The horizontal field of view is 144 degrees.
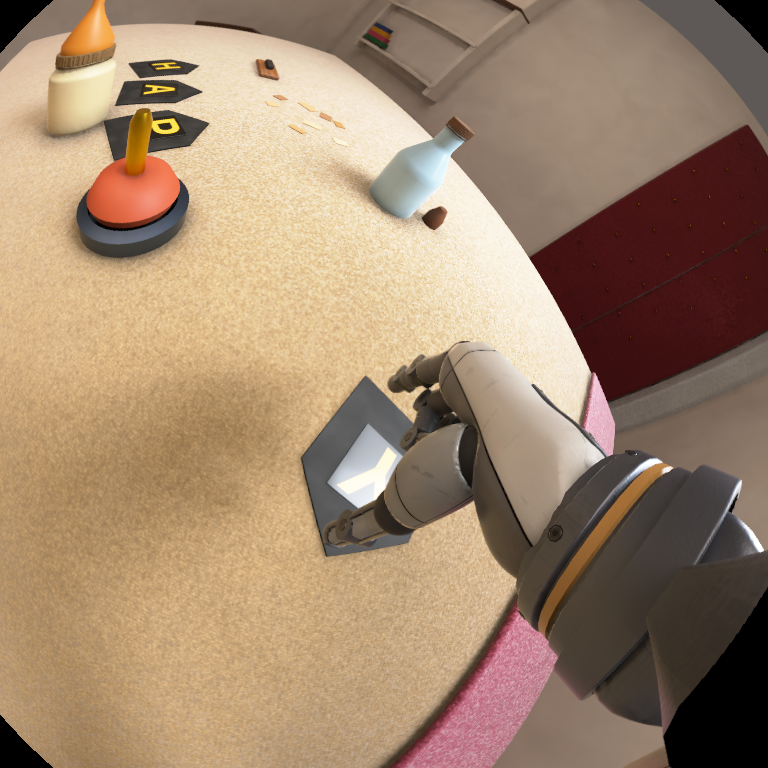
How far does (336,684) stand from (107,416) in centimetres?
27.9

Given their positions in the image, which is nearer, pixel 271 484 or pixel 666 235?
pixel 271 484

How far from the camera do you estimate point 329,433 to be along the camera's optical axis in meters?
0.255

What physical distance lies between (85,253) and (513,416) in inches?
13.32

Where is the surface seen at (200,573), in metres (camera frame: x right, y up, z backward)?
(-0.127, -0.131, -0.156)

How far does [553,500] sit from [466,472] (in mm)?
34

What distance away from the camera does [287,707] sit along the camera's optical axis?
0.447 ft

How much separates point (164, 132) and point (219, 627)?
54.7 cm

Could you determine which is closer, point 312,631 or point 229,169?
point 312,631

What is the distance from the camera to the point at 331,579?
0.688ft

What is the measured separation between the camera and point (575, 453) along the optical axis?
0.068 m

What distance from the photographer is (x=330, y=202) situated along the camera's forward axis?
37.1cm

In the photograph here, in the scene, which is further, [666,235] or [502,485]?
[666,235]

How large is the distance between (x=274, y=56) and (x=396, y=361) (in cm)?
108.9

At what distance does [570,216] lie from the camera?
156.0cm

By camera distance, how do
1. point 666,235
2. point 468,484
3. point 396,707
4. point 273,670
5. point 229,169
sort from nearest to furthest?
point 468,484, point 273,670, point 396,707, point 229,169, point 666,235

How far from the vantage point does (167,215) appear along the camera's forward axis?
0.652 feet

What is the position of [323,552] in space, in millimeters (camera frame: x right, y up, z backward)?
(-48, -135, -216)

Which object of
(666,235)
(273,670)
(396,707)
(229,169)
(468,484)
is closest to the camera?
(468,484)

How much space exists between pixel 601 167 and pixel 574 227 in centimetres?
49.0

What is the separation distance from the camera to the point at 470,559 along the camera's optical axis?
0.985 feet

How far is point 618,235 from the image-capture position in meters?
1.356

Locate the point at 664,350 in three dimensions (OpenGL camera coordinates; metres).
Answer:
(1.855, 0.221, -1.408)
